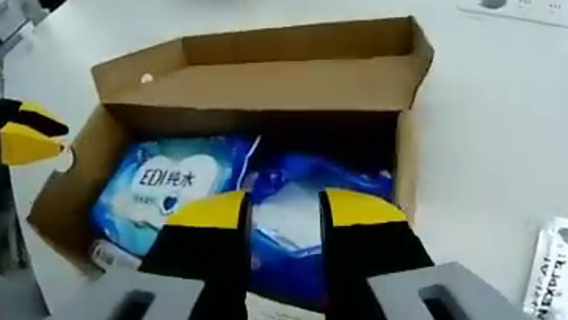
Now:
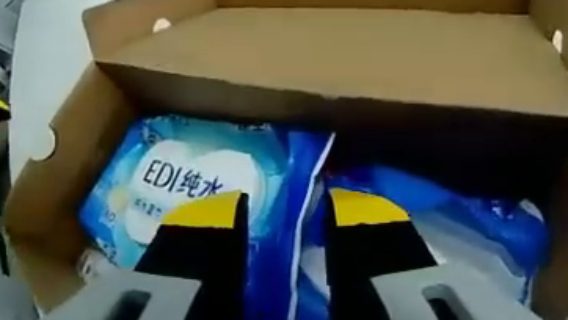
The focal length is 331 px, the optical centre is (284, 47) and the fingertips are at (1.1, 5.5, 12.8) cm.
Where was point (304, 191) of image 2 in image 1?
[240, 172]
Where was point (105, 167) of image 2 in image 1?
[110, 179]
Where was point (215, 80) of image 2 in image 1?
[188, 108]
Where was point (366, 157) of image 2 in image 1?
[281, 147]
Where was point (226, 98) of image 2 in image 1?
[195, 120]
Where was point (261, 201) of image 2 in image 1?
[218, 184]
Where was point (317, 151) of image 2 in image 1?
[249, 147]
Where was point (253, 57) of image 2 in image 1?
[212, 96]
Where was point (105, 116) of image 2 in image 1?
[109, 142]
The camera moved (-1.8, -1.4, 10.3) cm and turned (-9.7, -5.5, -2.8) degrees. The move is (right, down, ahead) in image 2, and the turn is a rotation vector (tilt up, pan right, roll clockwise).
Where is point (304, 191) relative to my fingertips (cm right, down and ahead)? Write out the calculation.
Match in image 1: (240, 172)
Lens distortion: small
Corrected for the turn = (240, 172) rotated by (9.7, 5.5, 2.8) degrees = (269, 109)
Parallax in y = 109 - 191 = -82 px
Pixels from centre = 109 - 47 = 62 px
Depth = (focal length · move down - pixels from centre · move ahead) / parallax = (331 · (-1.4) - 62 · 10.3) / (-82) = (-463.4 - 638.6) / (-82) = -1102 / (-82) = 13.4 cm
Right of the camera ≈ 0.9 cm
Down from the camera ≈ 6.2 cm
Offset = (right, down, depth) - fingertips = (0.9, 6.2, 13.4) - (1.1, 5.5, 12.8) = (-0.2, 0.7, 0.6) cm
Is that point where the fingertips would close? maybe
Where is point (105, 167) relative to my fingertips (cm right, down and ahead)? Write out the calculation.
Match in image 1: (110, 179)
Lens distortion: too large to triangulate
Depth ≈ 21.5 cm
Right of the camera ≈ -13.6 cm
Down from the camera ≈ 9.1 cm
Offset = (right, down, depth) - fingertips = (-13.6, 9.1, 21.5) - (1.1, 5.5, 12.8) = (-14.7, 3.6, 8.7) cm
Is that point where the fingertips would close? no
